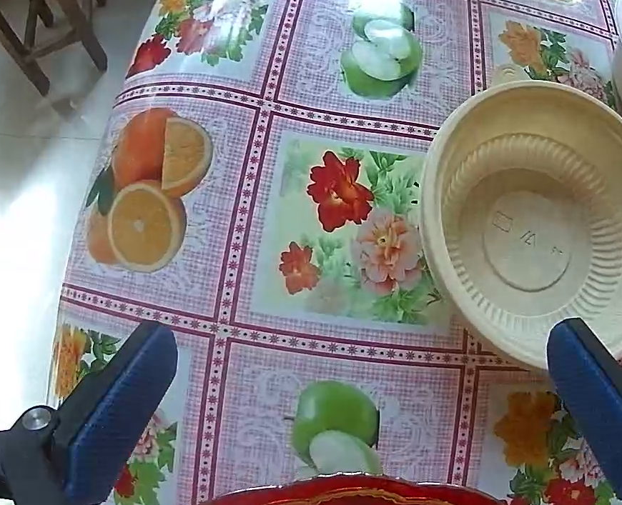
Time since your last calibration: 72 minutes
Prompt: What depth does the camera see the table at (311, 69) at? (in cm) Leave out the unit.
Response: 24

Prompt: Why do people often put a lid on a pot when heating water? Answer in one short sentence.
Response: A lid traps heat so the water boils faster.

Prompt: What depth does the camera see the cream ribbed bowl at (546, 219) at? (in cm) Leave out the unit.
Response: 22

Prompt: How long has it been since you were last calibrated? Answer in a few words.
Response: 72 minutes

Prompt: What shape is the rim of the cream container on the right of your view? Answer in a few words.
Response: Round, like a circle

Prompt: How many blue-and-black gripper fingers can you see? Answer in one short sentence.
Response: You can see two gripper fingers.

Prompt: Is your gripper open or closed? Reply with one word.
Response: Open

